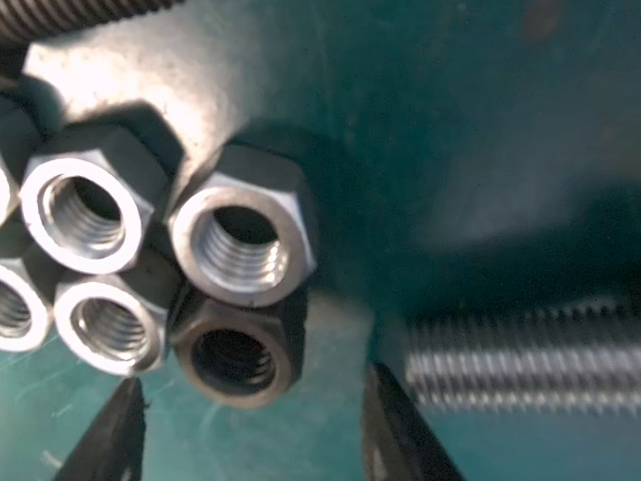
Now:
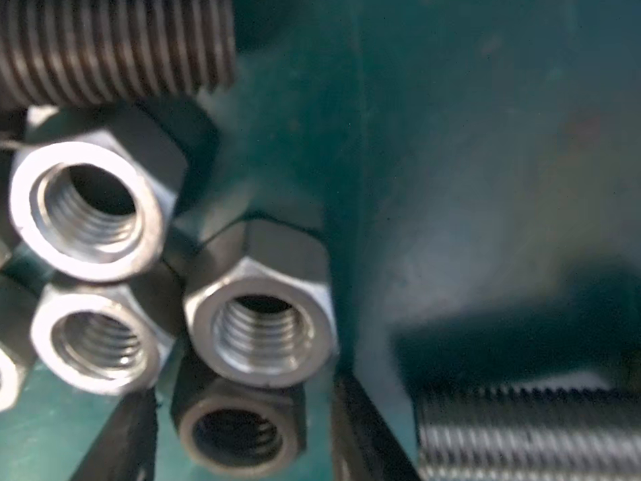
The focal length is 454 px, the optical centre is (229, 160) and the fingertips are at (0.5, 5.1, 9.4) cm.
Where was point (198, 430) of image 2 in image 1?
[197, 355]
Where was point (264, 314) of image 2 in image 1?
[248, 244]
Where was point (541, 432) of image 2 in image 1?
[533, 350]
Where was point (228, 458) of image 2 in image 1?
[229, 387]
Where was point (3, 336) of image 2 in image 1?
[36, 280]
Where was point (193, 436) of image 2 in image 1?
[193, 363]
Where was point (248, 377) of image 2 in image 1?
[233, 295]
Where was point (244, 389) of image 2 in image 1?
[232, 309]
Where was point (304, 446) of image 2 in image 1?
[300, 374]
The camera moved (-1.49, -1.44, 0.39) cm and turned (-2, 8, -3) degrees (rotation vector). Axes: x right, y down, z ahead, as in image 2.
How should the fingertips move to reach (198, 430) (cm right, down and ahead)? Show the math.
Same point in image 1: (197, 355)
Lens distortion: small
Without the rotation = (197, 355) rotated by (2, -8, 3) degrees = (123, 337)
Parallax in y = 337 - 430 = -93 px
Pixels from centre = 337 - 160 = 177 px
Depth = (focal length * move down - pixels from centre * move ahead) / parallax = (454 * (-1.44) - 177 * 0.39) / (-93) = (-653.76 - 69.03) / (-93) = -722.79 / (-93) = 7.8 cm
Right of the camera ≈ -0.5 cm
Down from the camera ≈ 4.3 cm
Offset = (right, down, depth) - fingertips = (-0.5, 4.3, 7.8) - (0.5, 5.1, 9.4) = (-1.0, -0.8, -1.6) cm
Is that point where the fingertips would close? maybe
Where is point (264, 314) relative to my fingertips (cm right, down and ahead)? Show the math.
Same point in image 1: (248, 244)
Lens distortion: small
Without the rotation = (248, 244) rotated by (2, -8, 3) degrees = (181, 227)
Parallax in y = 227 - 314 = -87 px
Pixels from centre = 227 - 160 = 67 px
Depth = (focal length * move down - pixels from centre * move ahead) / parallax = (454 * (-1.44) - 67 * 0.39) / (-87) = (-653.76 - 26.13) / (-87) = -679.89 / (-87) = 7.8 cm
Right of the camera ≈ 0.6 cm
Down from the camera ≈ 2.5 cm
Offset = (right, down, depth) - fingertips = (0.6, 2.5, 7.8) - (0.5, 5.1, 9.4) = (0.1, -2.6, -1.6) cm
Is that point where the fingertips would close? no
